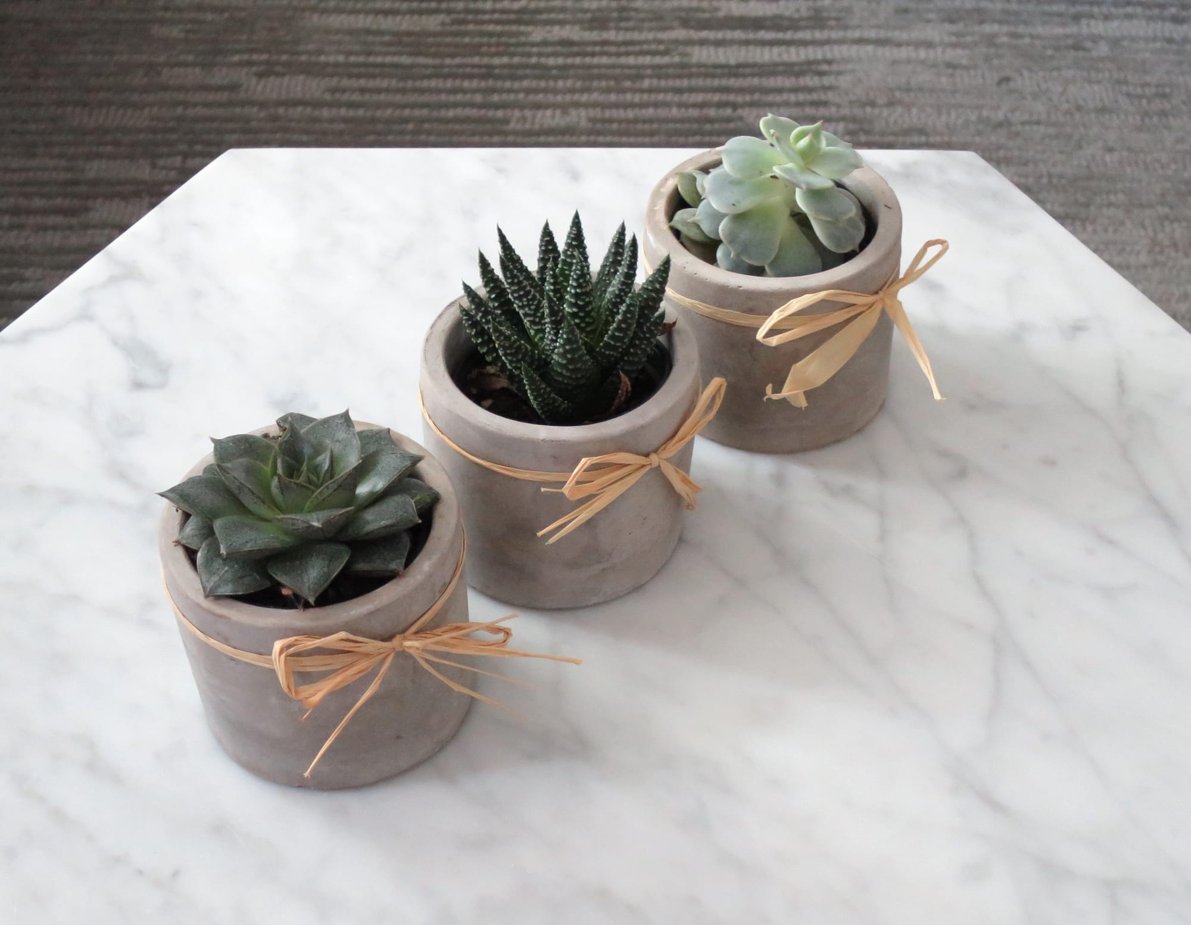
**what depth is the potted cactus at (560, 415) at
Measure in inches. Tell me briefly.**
23.7 inches, roughly.

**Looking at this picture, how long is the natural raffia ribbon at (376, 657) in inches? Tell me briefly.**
Roughly 4.2 inches at its longest.

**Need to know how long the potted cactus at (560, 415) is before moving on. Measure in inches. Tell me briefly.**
I'd guess 4.7 inches.

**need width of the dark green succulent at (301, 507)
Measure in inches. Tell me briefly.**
Maybe 2.8 inches.

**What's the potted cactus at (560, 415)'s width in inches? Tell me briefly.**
Close to 3.2 inches.

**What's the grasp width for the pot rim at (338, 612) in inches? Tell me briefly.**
Probably around 3.3 inches.

